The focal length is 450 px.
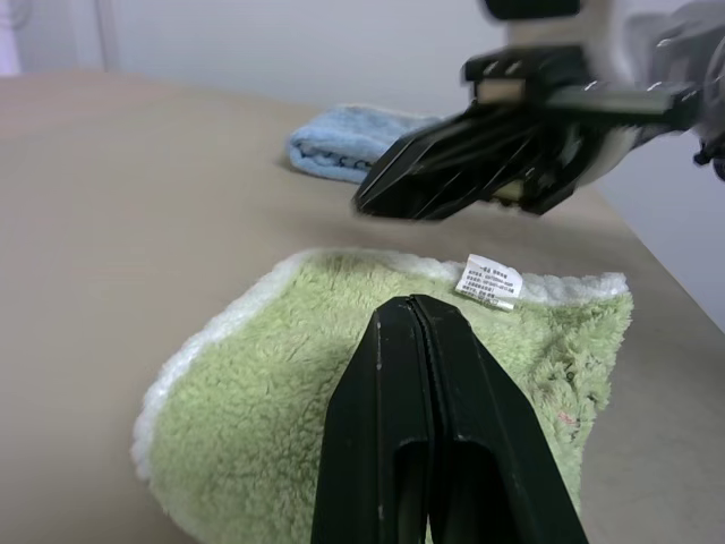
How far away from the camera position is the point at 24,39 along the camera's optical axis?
2.484ft

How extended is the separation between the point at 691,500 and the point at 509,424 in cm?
16.3

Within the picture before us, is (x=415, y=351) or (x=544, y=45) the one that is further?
(x=544, y=45)

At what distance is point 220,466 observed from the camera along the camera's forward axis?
0.106 metres

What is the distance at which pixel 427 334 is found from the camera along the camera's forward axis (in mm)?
76

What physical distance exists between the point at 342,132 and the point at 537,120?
0.902ft

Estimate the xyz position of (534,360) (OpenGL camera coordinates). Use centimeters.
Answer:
(5.5, -2.8, -14.4)

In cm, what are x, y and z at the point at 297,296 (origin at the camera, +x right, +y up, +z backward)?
(-2.4, -0.8, -15.9)

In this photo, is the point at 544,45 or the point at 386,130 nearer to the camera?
the point at 544,45

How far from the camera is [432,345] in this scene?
73 millimetres

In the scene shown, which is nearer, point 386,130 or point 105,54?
point 386,130

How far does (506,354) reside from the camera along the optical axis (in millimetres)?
148

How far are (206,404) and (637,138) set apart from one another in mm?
177

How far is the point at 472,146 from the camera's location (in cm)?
16.1

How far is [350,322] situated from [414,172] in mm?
55

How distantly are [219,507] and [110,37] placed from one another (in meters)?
0.858

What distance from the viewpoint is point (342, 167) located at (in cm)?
40.8

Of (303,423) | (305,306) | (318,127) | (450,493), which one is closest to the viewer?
(450,493)

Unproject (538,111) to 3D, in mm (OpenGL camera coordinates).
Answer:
(63, 59, -161)

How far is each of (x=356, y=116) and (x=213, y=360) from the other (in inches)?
14.83

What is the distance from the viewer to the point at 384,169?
0.156m

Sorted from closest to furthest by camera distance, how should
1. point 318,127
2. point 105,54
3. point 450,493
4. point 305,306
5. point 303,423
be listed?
1. point 450,493
2. point 303,423
3. point 305,306
4. point 318,127
5. point 105,54

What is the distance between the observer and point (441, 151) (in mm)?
155
